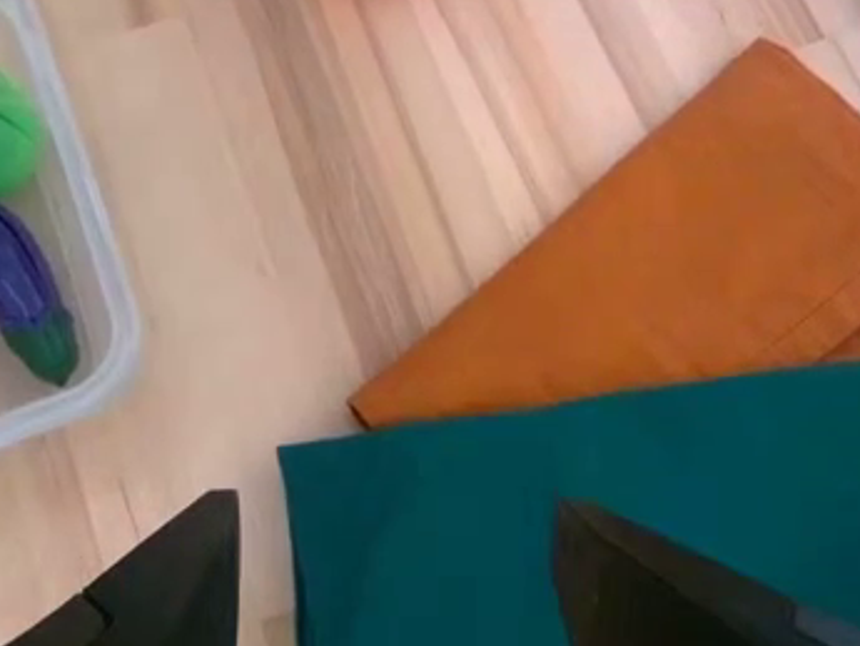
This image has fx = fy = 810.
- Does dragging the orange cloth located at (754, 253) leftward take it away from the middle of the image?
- no
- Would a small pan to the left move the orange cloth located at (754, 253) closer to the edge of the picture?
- yes
